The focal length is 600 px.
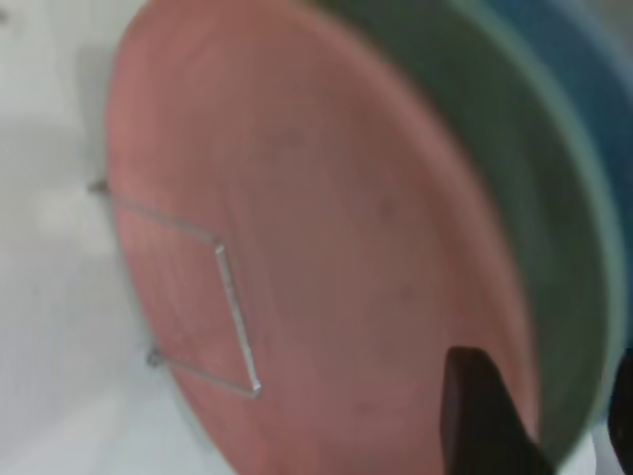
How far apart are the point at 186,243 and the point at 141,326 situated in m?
0.068

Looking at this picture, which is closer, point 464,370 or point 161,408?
point 464,370

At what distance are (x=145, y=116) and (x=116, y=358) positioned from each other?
0.123 meters

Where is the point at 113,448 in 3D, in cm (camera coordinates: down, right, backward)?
(10.0, -9.6, -29.4)

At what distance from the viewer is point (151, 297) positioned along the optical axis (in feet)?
0.921

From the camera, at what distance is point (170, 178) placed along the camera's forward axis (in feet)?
0.790

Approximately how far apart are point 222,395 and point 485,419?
0.194 metres

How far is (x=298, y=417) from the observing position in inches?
9.45

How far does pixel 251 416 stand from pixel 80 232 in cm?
11.3

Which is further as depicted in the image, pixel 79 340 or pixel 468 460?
pixel 79 340

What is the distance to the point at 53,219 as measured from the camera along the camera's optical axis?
0.877 ft

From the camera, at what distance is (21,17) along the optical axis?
25.0 cm

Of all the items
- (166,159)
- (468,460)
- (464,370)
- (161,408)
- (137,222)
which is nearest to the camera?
(468,460)

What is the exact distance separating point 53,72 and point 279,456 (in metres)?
0.190

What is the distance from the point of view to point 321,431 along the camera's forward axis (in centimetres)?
23.4

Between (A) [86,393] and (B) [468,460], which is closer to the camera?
(B) [468,460]

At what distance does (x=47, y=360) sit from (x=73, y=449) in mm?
46

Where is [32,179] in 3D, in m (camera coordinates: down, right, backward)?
(-0.027, -0.120, -0.260)

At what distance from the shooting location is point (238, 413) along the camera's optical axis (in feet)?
0.874

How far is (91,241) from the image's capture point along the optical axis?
0.912 ft

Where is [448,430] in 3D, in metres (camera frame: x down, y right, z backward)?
(0.036, 0.027, -0.117)

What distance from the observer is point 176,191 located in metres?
0.242

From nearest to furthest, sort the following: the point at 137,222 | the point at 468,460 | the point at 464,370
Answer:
the point at 468,460 → the point at 464,370 → the point at 137,222
